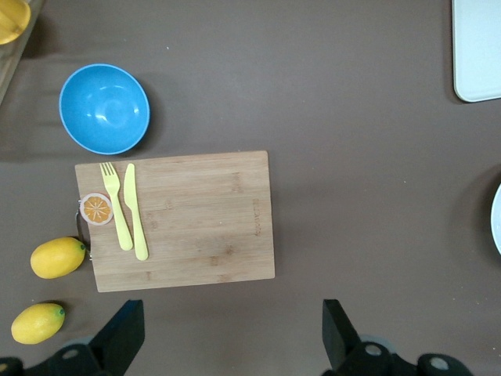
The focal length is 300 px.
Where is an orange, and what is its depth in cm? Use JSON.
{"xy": [96, 211], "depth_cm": 52.5}
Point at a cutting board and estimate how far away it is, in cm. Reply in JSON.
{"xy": [206, 204], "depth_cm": 53.5}
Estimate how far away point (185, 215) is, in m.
0.537
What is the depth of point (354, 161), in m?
0.547
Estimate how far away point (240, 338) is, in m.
0.601
